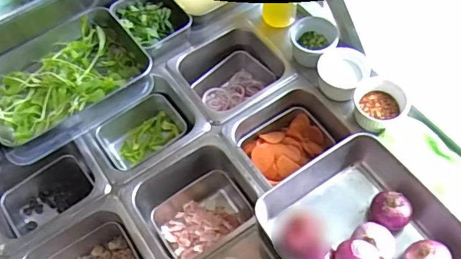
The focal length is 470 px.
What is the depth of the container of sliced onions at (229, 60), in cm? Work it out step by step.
Endpoints: (187, 96), (273, 44)
Real size ≈ 17.7 cm
Size in pixels = √((273 − 187)² + (96 − 44)²) = 100 px
Distance from the camera = focal length × real size / size in pixels = 470 × 17.7 / 100 = 83.2 cm
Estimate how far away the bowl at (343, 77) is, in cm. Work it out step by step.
Endpoints: (317, 71), (371, 71)
Real size ≈ 8.6 cm
Size in pixels = 371 − 317 = 54 px
Distance from the camera = focal length × real size / size in pixels = 470 × 8.6 / 54 = 74.9 cm
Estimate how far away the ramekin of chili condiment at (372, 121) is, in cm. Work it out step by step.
Endpoints: (353, 104), (410, 104)
Real size ≈ 8.7 cm
Size in pixels = 410 − 353 = 57 px
Distance from the camera = focal length × real size / size in pixels = 470 × 8.7 / 57 = 71.7 cm
